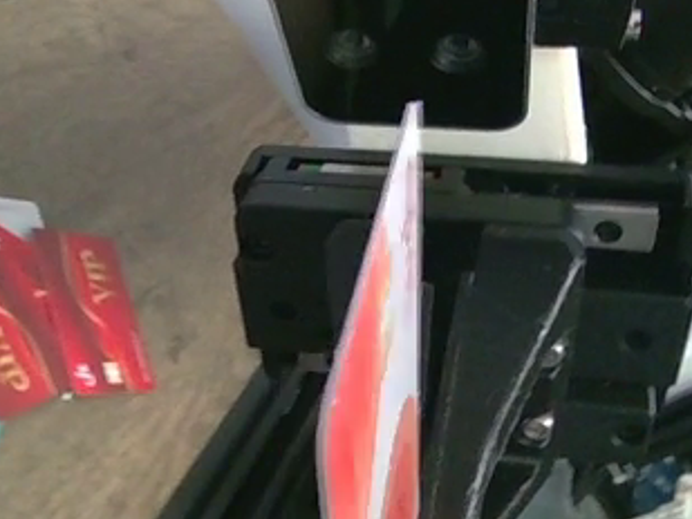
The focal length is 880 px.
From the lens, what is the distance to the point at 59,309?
0.419 m

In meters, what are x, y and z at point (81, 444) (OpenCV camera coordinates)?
(-0.117, 0.082, 0.393)

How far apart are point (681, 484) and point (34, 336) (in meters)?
0.863

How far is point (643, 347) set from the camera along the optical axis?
19.7 cm

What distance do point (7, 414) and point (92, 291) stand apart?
9.1 cm

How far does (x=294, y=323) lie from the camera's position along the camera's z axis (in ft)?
0.684

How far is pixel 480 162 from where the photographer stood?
0.188m

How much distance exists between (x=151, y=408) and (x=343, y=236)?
0.295 meters

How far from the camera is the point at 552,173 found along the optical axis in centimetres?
18.6

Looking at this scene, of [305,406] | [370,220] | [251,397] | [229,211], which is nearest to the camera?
[370,220]

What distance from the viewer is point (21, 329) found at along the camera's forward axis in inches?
15.53

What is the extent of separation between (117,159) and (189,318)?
10.1cm

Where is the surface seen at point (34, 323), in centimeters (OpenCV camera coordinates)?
(-14.0, 2.9, 40.2)

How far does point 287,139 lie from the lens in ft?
2.295

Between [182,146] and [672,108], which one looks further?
[182,146]

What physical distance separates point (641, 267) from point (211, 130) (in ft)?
1.502

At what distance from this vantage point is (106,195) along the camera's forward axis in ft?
1.606

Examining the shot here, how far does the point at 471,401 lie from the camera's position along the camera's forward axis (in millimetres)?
149

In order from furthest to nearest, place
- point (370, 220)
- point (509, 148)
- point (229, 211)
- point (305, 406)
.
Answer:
point (229, 211) > point (305, 406) > point (509, 148) > point (370, 220)

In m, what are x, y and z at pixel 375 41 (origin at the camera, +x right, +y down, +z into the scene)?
(0.005, -0.037, 0.152)

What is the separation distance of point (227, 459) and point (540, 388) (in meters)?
0.315

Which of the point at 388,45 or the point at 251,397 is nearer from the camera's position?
the point at 388,45
